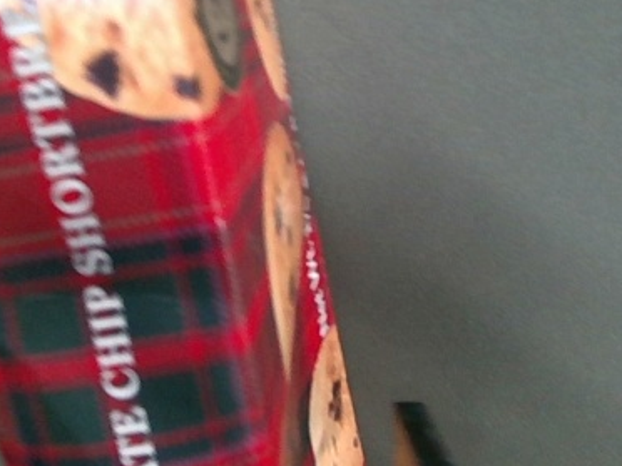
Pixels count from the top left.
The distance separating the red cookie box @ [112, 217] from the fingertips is 10 cm.
